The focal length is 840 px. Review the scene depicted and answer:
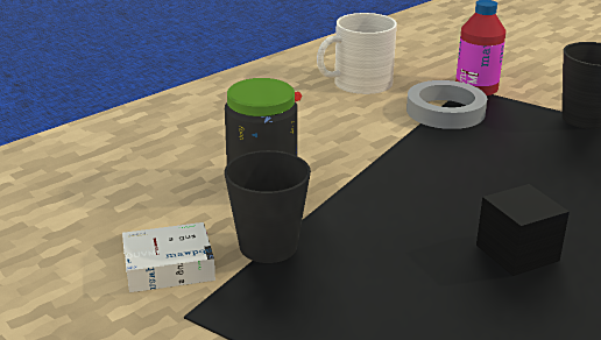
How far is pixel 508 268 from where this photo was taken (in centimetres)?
84.9

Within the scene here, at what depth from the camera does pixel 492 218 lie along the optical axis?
0.856 metres

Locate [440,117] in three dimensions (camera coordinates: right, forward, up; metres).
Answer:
(0.187, 1.124, 0.071)

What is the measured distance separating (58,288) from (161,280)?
0.337ft

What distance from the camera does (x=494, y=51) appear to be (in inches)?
46.96

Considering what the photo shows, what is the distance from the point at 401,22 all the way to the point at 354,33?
1.100 ft

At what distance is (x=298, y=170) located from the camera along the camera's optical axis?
2.843 feet

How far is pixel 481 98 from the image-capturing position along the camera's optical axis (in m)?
1.159

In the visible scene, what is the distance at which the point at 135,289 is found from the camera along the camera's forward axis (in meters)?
0.817

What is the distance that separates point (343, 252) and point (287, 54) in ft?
1.854

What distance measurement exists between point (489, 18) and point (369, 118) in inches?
8.73

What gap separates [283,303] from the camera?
0.804m

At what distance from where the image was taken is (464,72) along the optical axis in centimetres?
121.9

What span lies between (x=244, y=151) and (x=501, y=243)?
0.967 feet

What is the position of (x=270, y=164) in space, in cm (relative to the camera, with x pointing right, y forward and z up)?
(-3.1, 88.1, 0.6)

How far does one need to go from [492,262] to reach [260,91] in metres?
0.312

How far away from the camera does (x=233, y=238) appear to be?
903 millimetres

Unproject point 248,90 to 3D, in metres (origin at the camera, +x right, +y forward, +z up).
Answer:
(-0.058, 0.943, 0.090)
